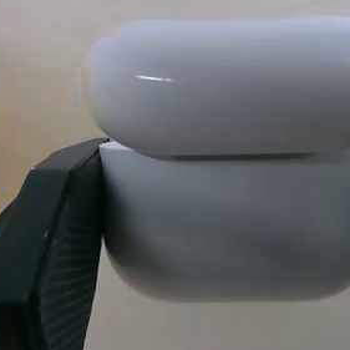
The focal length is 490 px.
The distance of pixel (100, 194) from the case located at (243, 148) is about 27 millimetres.
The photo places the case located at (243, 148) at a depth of 81 millimetres.
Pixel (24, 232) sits 68 millimetres from the camera.
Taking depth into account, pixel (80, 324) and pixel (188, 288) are 21 millimetres apart.
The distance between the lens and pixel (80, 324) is 78 millimetres.
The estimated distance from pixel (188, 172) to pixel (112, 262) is 24 millimetres.
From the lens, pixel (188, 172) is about 85 millimetres away.
